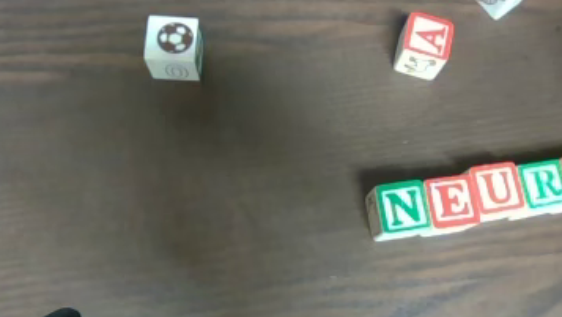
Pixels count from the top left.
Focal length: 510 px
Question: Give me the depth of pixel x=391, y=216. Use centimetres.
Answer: ~29.0cm.

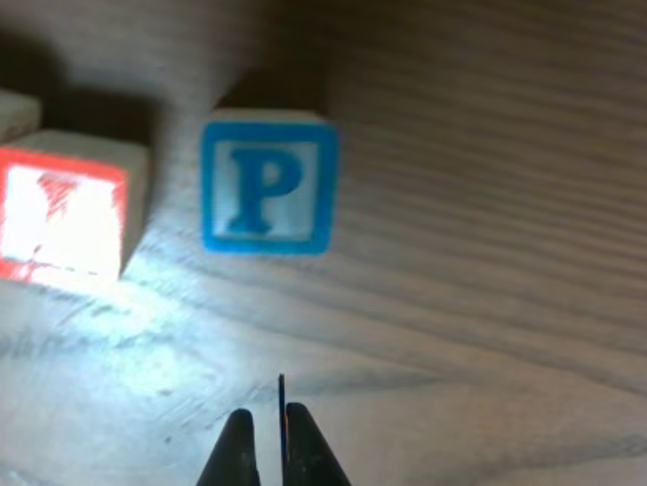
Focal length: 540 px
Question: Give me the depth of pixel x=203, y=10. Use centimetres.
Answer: ~13.3cm.

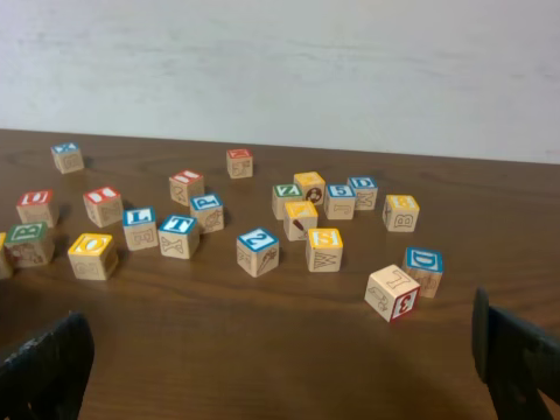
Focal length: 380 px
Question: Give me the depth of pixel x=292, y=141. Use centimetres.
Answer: ~60.7cm.

